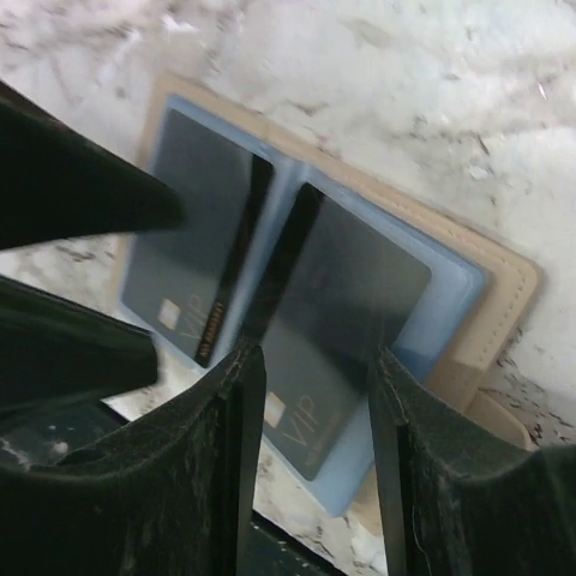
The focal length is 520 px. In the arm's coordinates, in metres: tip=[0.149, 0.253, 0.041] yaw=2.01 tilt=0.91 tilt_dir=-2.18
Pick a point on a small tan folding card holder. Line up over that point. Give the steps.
Small tan folding card holder: at (480, 341)
Spot straight below the gripper: (348, 345)
Offset right in the image ≈ 0.038 m
Offset up in the image ≈ 0.004 m
Image right, in the arm's axes = (cos(yaw), sin(yaw)) = (cos(2.01), sin(2.01)) = (-0.425, 0.905)
Image up, in the arm's axes = (-sin(yaw), cos(yaw)) = (-0.905, -0.425)
Move = offset right · image right + offset up · image up = 0.038 · (-0.425, 0.905) + 0.004 · (-0.905, -0.425) = (-0.020, 0.033) m
New position = tip + move = (0.149, 0.253) + (-0.020, 0.033) = (0.129, 0.286) m
Length of the move = √((-0.020)² + 0.033²) = 0.039 m
Lined up to begin with (within 0.02 m)? 0.039 ≥ 0.02, so no
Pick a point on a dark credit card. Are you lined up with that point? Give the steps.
Dark credit card: at (346, 282)
Spot straight below the gripper: (348, 345)
Offset right in the image ≈ 0.000 m
Offset up in the image ≈ 0.020 m
Image right, in the arm's axes = (cos(yaw), sin(yaw)) = (cos(2.01), sin(2.01)) = (-0.425, 0.905)
Image up, in the arm's axes = (-sin(yaw), cos(yaw)) = (-0.905, -0.425)
Move = offset right · image right + offset up · image up = 0.000 · (-0.425, 0.905) + 0.020 · (-0.905, -0.425) = (-0.018, -0.009) m
New position = tip + move = (0.149, 0.253) + (-0.018, -0.009) = (0.131, 0.244) m
Length of the move = √((-0.018)² + (-0.009)²) = 0.02012 m
Lined up (within 0.02 m)? 0.02012 ≥ 0.02, so no
